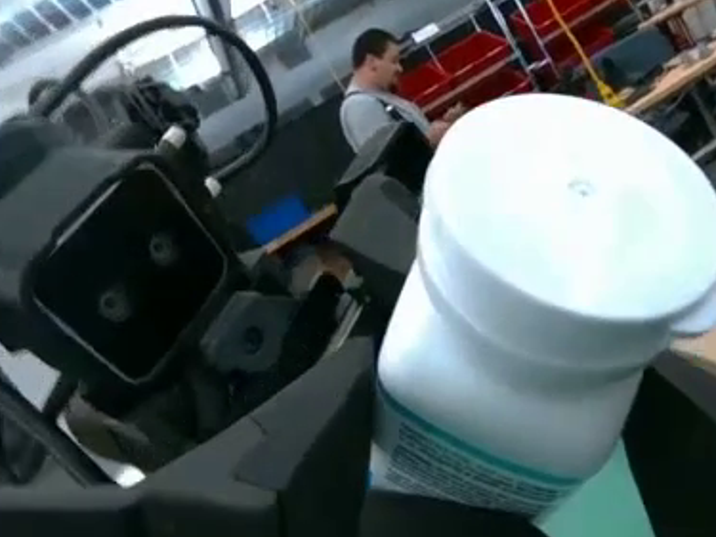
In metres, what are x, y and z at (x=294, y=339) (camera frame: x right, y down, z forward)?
(-0.017, 0.020, 0.175)

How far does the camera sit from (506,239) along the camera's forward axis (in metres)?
0.072

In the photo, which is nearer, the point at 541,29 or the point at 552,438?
the point at 552,438

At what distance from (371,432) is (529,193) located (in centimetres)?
4.5

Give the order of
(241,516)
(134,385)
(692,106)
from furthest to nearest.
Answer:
(692,106) → (134,385) → (241,516)

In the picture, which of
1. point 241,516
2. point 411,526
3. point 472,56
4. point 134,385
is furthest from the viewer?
point 472,56

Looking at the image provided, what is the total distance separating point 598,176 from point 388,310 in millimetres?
101

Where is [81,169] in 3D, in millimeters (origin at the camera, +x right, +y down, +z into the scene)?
(-67, -24, 159)

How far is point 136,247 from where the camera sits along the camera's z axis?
0.160 m

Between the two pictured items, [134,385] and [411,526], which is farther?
[134,385]

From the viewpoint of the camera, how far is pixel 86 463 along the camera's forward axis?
0.632 feet

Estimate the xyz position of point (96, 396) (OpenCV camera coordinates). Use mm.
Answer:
(-67, 33, 169)

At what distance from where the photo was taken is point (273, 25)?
4145mm

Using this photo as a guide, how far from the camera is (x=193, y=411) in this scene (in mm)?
167

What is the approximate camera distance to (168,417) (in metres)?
0.167

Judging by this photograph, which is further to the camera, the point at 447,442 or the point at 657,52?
the point at 657,52

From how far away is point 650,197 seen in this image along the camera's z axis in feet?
0.249

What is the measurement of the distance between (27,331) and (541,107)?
129 mm

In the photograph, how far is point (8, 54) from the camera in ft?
11.371

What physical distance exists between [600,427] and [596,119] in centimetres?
4.4

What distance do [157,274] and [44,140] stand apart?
0.253 feet

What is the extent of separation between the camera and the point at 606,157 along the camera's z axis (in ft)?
0.262
